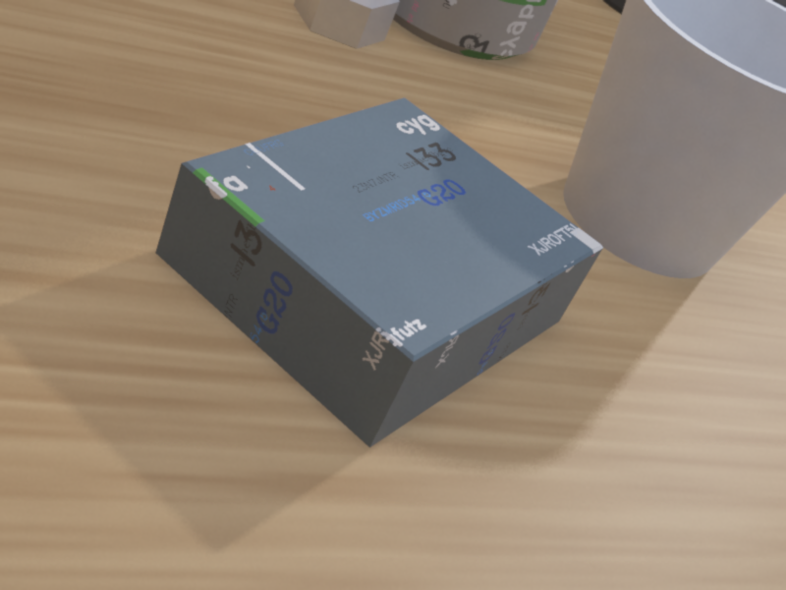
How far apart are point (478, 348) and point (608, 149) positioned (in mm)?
108

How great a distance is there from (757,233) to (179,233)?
23.6 cm

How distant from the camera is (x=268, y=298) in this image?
0.258 m

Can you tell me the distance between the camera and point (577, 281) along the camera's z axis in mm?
304

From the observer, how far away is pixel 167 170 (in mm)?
308

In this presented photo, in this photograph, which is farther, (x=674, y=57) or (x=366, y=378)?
(x=674, y=57)

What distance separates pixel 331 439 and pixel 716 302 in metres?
0.166

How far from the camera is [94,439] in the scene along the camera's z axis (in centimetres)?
22.7

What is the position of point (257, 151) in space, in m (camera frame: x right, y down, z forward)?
(-0.034, -0.036, 0.276)

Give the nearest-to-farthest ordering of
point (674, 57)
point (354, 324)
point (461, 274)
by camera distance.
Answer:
point (354, 324) → point (461, 274) → point (674, 57)

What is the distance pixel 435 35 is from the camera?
16.84 inches

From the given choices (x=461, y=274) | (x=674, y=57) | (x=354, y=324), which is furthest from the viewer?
(x=674, y=57)

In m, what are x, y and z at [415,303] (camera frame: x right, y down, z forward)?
(0.005, 0.002, 0.251)

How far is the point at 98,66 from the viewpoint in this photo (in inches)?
13.25

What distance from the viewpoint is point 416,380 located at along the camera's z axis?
0.246 meters

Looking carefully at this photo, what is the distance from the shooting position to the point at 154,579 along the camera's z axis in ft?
0.680

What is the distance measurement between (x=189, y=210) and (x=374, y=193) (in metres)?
0.047

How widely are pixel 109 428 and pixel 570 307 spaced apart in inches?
5.93

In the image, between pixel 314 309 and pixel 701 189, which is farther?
pixel 701 189

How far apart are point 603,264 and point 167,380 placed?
162 millimetres

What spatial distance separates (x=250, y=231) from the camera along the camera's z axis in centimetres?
25.4

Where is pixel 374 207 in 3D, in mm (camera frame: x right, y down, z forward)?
(-5, -22, 275)
